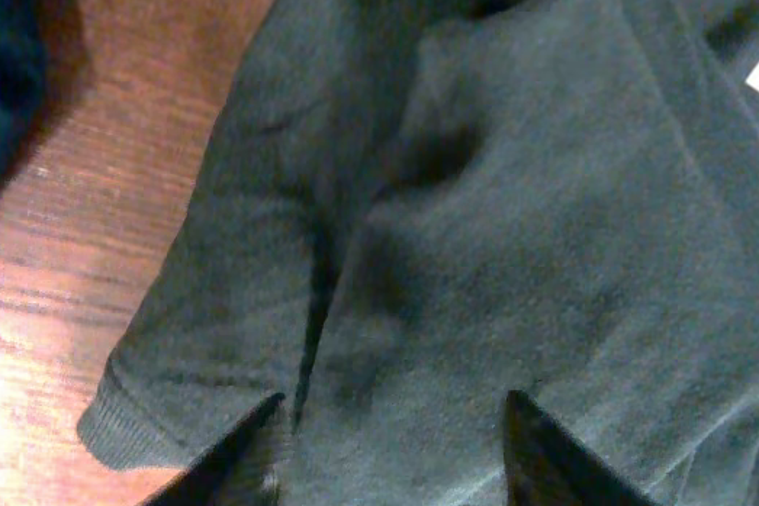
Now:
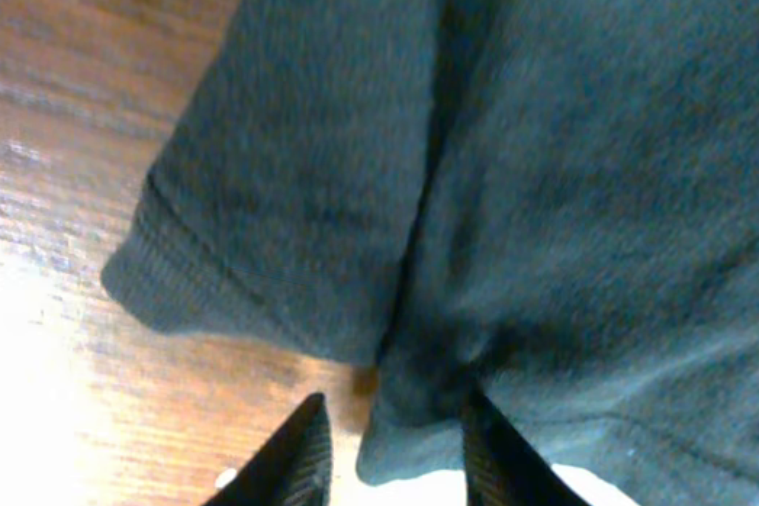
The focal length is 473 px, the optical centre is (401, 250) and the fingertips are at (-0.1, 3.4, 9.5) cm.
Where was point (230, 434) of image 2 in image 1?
out of view
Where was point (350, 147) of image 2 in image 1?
[247, 335]
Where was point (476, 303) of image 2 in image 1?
[353, 451]
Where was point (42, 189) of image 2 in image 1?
[24, 366]
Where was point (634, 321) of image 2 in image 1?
[465, 444]
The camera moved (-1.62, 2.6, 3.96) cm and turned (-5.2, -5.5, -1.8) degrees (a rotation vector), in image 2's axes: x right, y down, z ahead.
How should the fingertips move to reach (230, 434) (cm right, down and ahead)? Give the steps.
In image 1: out of view, so can't triangulate
Depth by eye ≈ 10.6 cm
Right of the camera = (x - centre x) × depth / focal length = (230 - 401) × 10.6 / 473 = -3.8 cm
Down from the camera = (y - centre y) × depth / focal length = (434 - 250) × 10.6 / 473 = 4.1 cm
From the fingertips = (right, down, depth) - fingertips = (-3.8, 4.1, 10.6) - (-0.1, 3.4, 9.5) = (-3.7, 0.7, 1.1) cm
Between the fingers? maybe
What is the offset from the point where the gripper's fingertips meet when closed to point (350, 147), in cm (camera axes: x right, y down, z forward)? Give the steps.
In image 1: (247, 335)
Lens distortion: small
With the camera's turn undone = (247, 335) rotated by (5.2, 5.5, 1.8) degrees = (295, 286)
Shift in y = 286 - 147 = 139 px
Pixels from centre = 286 - 250 = 36 px
Depth = (focal length × move down - pixels from centre × move ahead) / shift = (473 × 2.6 - 36 × 3.96) / 139 = (1229.8 - 142.56) / 139 = 1087.24 / 139 = 7.8 cm
Right of the camera = (x - centre x) × depth / focal length = (350 - 401) × 7.8 / 473 = -0.8 cm
Down from the camera = (y - centre y) × depth / focal length = (147 - 250) × 7.8 / 473 = -1.7 cm
From the fingertips = (right, down, depth) - fingertips = (-0.8, -1.7, 7.8) - (-0.1, 3.4, 9.5) = (-0.7, -5.1, -1.7) cm
Between the fingers? no
